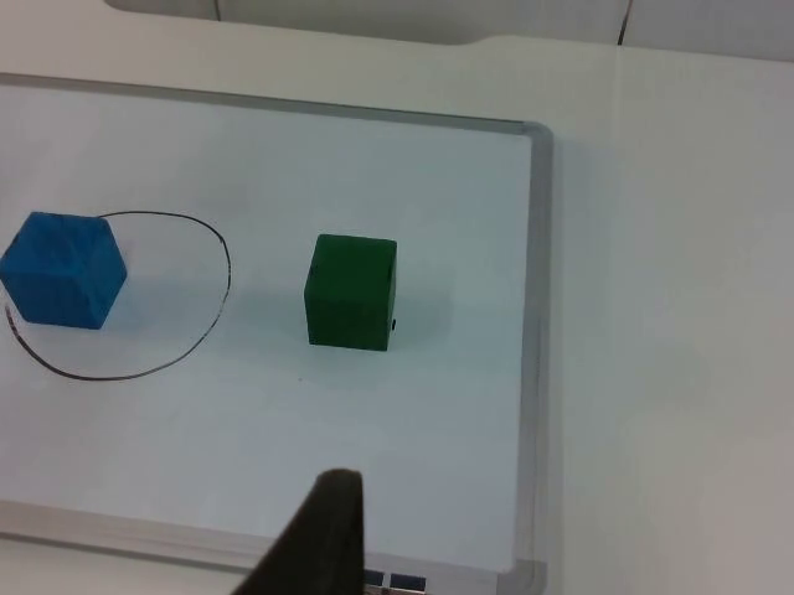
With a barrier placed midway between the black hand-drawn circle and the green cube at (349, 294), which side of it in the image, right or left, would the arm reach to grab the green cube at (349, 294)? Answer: right
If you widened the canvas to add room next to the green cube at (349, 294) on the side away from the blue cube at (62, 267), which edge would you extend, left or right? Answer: right
